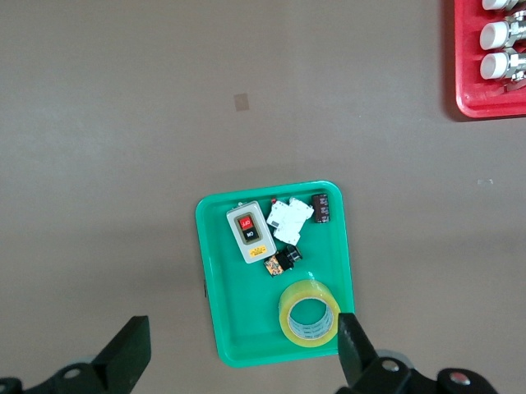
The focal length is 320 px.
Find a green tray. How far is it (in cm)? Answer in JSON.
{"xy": [243, 293], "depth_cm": 61.4}
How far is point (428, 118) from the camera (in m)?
0.574
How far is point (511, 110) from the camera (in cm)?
55.9
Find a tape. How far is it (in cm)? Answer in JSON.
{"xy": [307, 336], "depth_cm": 58.4}
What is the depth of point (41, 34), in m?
0.556
